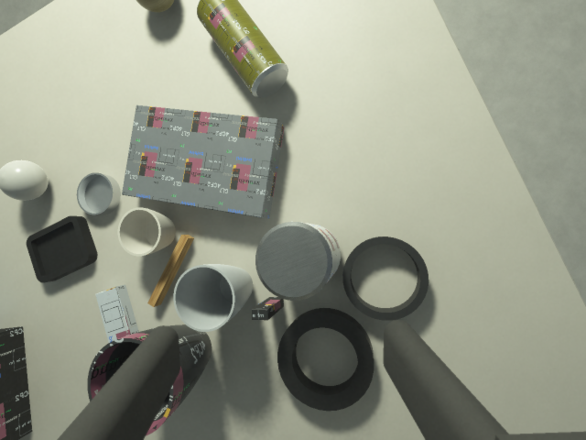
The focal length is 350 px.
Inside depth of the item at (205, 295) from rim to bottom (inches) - 3.5 inches
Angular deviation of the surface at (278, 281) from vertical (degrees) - 90 deg
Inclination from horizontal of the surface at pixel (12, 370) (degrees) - 90 deg
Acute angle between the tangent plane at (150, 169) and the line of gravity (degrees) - 90 deg
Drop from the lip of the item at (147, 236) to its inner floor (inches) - 1.6 inches
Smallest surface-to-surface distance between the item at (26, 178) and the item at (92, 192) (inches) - 2.0 inches
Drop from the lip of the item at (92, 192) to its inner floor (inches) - 0.5 inches
